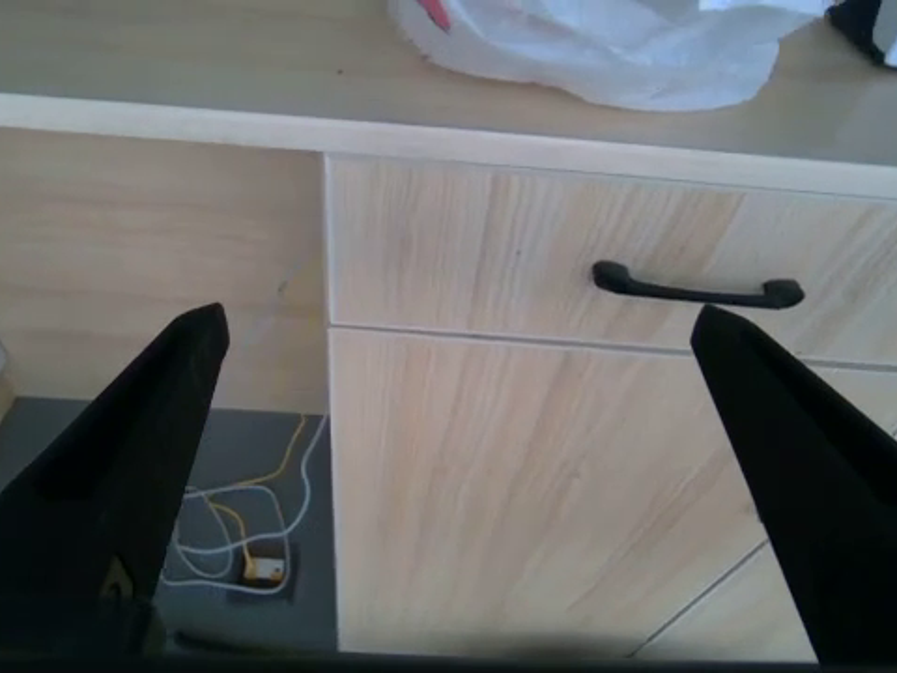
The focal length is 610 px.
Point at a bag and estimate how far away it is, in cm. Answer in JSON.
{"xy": [647, 55], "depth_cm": 26.2}
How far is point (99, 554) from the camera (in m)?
0.077
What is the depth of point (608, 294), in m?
0.387
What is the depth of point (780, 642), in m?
0.863
